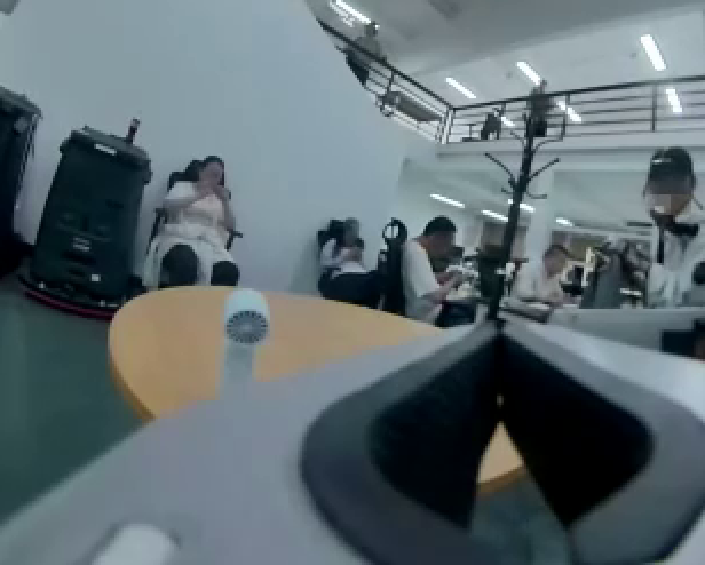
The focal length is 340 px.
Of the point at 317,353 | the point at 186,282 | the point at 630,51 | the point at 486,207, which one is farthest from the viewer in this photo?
the point at 486,207

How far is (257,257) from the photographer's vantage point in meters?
3.028

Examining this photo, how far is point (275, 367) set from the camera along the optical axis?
76.8cm

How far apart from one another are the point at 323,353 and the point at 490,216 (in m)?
6.960

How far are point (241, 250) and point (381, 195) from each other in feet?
4.698

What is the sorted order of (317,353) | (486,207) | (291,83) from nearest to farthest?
(317,353)
(291,83)
(486,207)

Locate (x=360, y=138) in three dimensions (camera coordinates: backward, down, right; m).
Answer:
(-3.228, -1.372, 0.021)

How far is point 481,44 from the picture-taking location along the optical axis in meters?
4.519

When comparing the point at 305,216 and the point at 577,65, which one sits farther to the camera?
the point at 577,65

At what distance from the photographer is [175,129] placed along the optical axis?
8.147 ft

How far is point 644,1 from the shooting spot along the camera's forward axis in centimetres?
219.6

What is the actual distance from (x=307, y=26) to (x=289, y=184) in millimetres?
1447

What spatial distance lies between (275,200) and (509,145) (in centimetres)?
312.5

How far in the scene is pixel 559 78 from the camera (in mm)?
5207

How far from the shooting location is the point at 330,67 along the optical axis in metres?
2.871

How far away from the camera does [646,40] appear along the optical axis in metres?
3.101

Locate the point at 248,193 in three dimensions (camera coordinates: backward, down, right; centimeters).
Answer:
(-287.6, -67.7, -86.7)

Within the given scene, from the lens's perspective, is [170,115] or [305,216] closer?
[170,115]

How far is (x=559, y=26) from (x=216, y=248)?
16.460 ft

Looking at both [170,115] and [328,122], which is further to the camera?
[328,122]

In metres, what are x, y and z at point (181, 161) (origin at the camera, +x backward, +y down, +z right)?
(-2.576, -0.812, -1.328)

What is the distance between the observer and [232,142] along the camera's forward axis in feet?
8.888

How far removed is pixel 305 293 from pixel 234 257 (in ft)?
2.292
